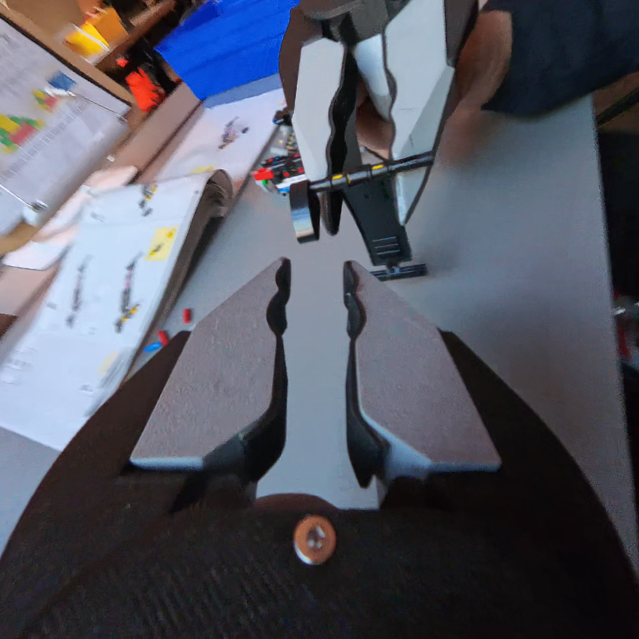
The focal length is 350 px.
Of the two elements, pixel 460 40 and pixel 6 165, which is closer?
pixel 460 40

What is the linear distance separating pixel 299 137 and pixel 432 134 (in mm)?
61

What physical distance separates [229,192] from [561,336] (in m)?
0.339

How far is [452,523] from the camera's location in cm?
5.4

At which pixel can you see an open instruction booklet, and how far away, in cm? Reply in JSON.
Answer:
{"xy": [96, 285], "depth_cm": 36.6}

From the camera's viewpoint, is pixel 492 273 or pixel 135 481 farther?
pixel 492 273

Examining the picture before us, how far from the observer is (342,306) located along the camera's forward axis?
24.5cm

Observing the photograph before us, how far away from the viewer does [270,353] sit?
0.288 ft

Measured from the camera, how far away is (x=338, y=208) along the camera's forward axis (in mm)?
154

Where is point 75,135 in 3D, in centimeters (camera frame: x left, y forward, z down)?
(33.8, 46.6, -25.8)

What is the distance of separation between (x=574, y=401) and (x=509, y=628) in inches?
5.92

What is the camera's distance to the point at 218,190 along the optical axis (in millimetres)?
364

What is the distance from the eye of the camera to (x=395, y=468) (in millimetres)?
70

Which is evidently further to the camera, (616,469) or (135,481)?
(616,469)

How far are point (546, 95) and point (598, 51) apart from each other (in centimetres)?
3.8

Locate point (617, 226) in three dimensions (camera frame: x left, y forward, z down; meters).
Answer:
(-0.249, 0.286, -0.079)

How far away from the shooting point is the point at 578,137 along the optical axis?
0.238 m

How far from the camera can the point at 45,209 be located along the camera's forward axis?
41.7 centimetres
